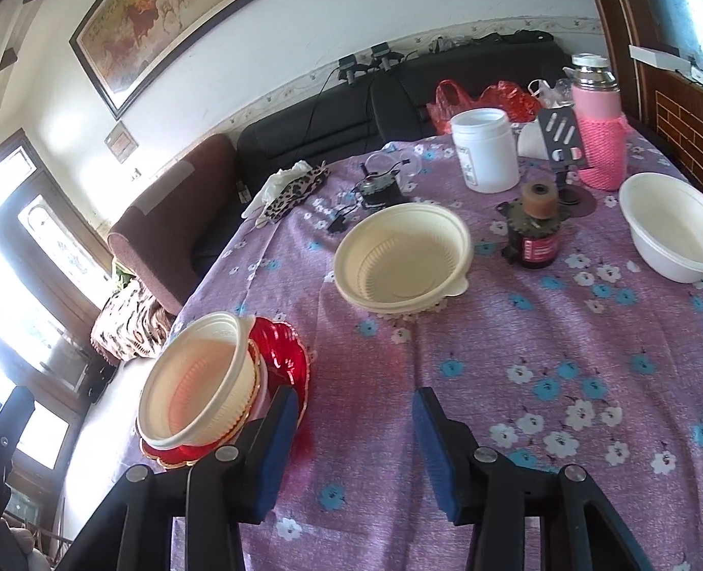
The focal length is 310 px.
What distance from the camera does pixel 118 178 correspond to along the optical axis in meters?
2.073

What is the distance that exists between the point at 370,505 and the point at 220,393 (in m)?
0.143

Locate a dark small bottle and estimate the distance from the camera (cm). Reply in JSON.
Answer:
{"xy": [537, 231], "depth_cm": 25.2}

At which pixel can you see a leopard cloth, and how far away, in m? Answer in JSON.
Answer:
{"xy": [296, 190], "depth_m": 0.636}

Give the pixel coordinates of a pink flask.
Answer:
(597, 129)

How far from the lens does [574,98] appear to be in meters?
0.266

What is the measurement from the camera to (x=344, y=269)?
0.339m

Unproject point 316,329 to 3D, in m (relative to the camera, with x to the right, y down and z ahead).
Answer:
(-0.040, 0.050, 0.355)

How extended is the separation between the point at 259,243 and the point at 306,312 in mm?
264

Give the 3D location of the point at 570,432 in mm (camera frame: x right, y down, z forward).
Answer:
(162, 104, 170)

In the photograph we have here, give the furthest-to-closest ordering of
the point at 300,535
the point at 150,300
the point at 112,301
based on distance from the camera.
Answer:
the point at 112,301
the point at 150,300
the point at 300,535

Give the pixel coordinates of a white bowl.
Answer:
(677, 234)

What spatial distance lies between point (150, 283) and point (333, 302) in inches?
52.69

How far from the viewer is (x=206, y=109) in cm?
163.1

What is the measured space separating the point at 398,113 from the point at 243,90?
0.974 m

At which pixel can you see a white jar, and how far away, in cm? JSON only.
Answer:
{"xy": [486, 149], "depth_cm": 35.5}

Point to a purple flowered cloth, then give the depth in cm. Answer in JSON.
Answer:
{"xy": [562, 369], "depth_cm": 20.6}

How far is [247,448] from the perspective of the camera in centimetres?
7.7

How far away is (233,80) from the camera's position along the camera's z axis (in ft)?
4.850

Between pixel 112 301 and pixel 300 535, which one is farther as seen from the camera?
pixel 112 301

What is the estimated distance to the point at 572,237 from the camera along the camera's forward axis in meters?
0.287

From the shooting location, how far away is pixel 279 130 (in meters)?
1.475
